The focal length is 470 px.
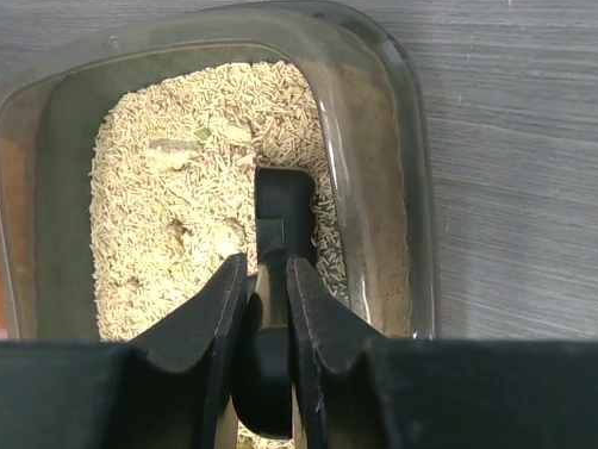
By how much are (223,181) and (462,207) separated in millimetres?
144

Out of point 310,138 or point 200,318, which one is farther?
point 310,138

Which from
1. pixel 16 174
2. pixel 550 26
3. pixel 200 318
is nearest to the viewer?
pixel 200 318

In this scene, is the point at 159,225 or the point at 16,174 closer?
the point at 16,174

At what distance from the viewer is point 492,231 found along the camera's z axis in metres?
0.264

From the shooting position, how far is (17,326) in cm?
27.7

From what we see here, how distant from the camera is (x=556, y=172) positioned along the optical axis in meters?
0.251

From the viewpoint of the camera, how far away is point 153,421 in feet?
0.152

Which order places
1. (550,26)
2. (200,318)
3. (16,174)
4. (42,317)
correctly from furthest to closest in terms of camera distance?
(42,317)
(16,174)
(550,26)
(200,318)

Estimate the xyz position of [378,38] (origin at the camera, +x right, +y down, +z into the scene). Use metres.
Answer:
(0.037, -0.086, 0.216)

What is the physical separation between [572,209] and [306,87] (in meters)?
0.161

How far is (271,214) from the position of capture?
20.1 centimetres

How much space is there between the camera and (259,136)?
0.291m

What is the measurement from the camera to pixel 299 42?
6.99 inches

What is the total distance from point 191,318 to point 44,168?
0.884ft

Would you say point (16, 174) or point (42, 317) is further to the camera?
point (42, 317)

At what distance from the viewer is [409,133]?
0.213 m

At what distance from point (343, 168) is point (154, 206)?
0.176 m

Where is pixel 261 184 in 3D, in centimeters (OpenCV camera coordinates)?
(-1.7, -1.8, 20.6)

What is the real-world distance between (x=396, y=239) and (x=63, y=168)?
242 mm

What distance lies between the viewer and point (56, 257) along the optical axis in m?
0.315

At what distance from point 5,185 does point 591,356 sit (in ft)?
0.979

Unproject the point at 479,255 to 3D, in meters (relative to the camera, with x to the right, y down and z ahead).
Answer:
(0.101, 0.017, 0.267)
